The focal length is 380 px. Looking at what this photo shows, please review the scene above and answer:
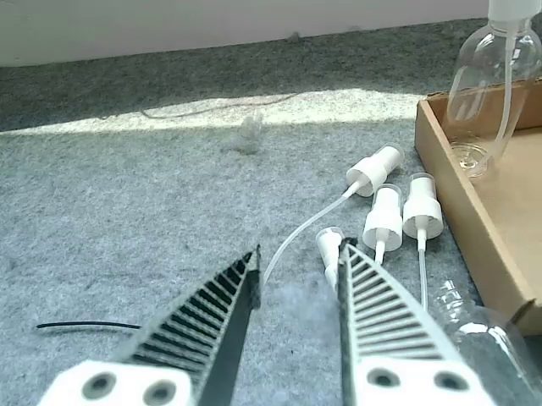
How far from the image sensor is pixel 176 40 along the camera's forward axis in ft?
1.433

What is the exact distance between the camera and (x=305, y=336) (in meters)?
0.210

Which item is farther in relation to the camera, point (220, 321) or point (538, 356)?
point (538, 356)

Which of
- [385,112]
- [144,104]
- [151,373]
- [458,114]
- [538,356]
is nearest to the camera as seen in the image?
[151,373]

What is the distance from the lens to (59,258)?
0.271 meters

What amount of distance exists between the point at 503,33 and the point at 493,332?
0.147 m

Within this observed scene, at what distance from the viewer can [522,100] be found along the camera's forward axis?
217 millimetres

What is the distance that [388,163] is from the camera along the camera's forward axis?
10.33 inches

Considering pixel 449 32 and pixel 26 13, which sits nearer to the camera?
pixel 449 32

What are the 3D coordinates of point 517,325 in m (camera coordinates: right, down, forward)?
(0.116, 0.058, 0.179)

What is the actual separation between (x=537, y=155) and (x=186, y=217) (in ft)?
0.818

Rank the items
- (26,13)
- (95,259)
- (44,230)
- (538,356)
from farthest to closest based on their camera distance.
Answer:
(26,13)
(44,230)
(95,259)
(538,356)

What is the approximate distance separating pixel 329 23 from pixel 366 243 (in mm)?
280

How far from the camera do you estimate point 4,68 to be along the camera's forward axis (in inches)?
18.70

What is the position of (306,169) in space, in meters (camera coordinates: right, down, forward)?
(0.028, -0.025, 0.290)

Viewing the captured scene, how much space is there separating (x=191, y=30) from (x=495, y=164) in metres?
0.336

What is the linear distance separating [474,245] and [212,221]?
16.5 cm

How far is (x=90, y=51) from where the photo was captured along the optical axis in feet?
1.489

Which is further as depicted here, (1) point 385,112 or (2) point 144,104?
(2) point 144,104

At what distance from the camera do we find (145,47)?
1.463 ft

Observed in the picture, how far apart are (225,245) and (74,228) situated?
0.120 metres

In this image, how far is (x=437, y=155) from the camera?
0.794 ft

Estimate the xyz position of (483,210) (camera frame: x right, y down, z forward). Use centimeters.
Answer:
(10.8, 0.4, 19.5)
